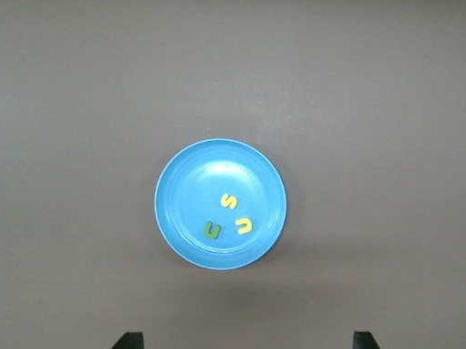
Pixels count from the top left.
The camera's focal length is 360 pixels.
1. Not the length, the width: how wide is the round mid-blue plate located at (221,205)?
0.198 metres
